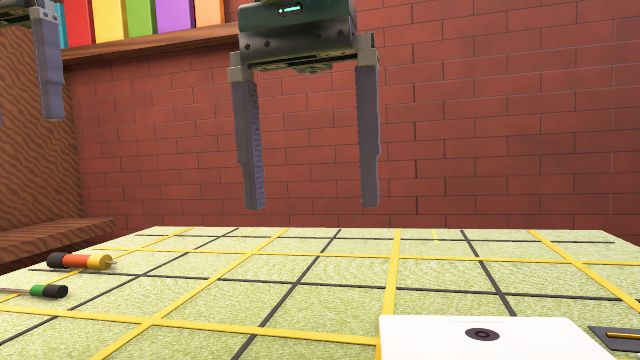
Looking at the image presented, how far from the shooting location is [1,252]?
1196 millimetres

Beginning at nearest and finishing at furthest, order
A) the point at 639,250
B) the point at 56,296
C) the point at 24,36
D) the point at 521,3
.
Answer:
1. the point at 56,296
2. the point at 639,250
3. the point at 521,3
4. the point at 24,36

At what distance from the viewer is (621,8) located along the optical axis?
1.170m

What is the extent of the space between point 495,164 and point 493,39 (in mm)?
461

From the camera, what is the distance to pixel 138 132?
1.697 m

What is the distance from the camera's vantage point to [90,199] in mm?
1812

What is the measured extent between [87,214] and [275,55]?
2004 mm

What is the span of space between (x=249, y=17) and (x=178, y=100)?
1.535m

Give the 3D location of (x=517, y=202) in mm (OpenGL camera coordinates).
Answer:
(747, -85, -1307)

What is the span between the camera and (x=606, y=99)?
120.6 centimetres

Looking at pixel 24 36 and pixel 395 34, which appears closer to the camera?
pixel 395 34

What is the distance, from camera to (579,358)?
342mm

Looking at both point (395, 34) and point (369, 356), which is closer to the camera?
point (369, 356)

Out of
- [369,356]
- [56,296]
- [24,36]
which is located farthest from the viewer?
[24,36]

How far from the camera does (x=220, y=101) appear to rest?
1.572 meters

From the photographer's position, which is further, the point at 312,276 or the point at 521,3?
the point at 521,3

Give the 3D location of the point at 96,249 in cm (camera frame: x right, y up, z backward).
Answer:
(-57.7, -17.9, -89.2)

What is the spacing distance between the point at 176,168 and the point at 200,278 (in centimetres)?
115.1

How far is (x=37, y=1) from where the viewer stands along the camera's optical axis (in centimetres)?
34.1

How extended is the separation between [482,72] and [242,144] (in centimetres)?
128.3

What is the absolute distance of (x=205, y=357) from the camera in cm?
39.3

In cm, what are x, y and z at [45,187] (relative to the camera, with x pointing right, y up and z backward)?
(-130.3, -3.6, -164.1)

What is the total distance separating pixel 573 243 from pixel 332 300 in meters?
0.573
